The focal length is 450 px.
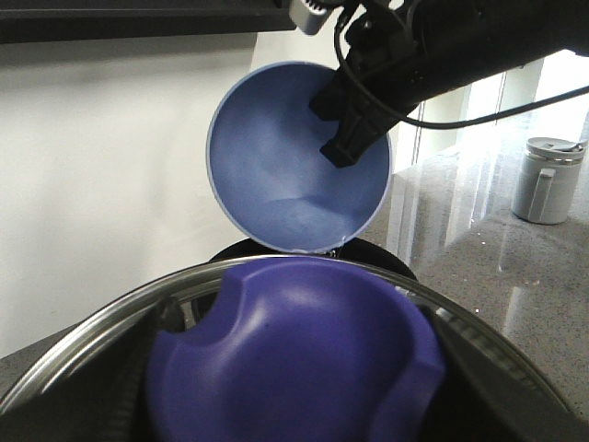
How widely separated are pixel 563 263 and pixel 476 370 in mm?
659

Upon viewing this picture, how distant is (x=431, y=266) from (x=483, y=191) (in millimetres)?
309

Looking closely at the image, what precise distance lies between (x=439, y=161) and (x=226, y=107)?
766mm

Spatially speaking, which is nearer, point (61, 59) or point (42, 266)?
point (61, 59)

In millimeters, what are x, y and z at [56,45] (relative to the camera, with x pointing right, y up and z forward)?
(-213, 140, 410)

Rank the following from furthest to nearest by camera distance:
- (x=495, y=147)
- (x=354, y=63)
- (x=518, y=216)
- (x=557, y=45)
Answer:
(x=495, y=147)
(x=518, y=216)
(x=354, y=63)
(x=557, y=45)

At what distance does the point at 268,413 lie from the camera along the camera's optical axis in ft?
0.275

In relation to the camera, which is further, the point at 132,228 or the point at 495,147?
the point at 495,147

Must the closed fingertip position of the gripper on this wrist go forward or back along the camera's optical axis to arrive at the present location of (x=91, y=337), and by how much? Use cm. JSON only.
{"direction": "forward", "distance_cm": 4.9}

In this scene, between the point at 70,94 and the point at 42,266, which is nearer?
the point at 70,94

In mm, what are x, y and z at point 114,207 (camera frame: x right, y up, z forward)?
(-196, -6, 497)

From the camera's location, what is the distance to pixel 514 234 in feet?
2.350

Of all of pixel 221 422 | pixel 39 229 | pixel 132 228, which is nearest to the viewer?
pixel 221 422

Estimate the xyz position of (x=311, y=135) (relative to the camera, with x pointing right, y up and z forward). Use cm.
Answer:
(1.4, 5.8, 39.6)

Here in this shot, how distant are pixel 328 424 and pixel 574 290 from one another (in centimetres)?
61.5

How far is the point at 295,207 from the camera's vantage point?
0.387 meters

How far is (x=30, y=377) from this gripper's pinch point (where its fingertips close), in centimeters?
9.5

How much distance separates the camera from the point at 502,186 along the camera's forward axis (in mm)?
889

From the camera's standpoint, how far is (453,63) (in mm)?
281

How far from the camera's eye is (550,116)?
1383 mm

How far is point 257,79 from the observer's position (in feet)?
1.150

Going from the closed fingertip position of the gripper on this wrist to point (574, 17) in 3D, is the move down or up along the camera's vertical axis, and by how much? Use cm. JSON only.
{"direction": "up", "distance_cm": 12.3}

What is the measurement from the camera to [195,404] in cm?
8.0

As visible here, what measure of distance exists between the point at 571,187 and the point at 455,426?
0.758 meters

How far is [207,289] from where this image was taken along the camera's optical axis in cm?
19.2

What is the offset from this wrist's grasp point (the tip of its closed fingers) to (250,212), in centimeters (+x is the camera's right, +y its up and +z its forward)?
(-3.5, 2.5, 24.9)

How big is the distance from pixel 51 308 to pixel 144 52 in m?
0.283
